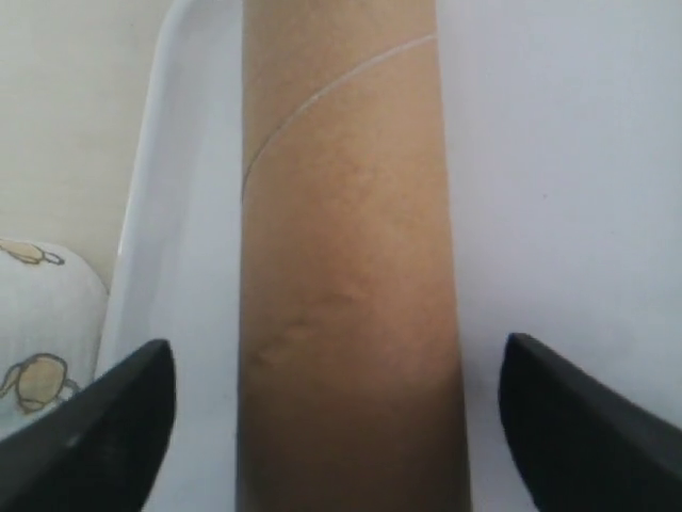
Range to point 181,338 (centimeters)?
I'd say 17.9 centimeters.
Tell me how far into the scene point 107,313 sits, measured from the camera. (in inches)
Maybe 7.4 inches.
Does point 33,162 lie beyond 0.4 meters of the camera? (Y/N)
N.
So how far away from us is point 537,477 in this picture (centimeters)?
That's 10.4 centimeters.
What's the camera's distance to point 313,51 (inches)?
I'd estimate 4.2 inches.
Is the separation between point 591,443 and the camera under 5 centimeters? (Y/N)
N.
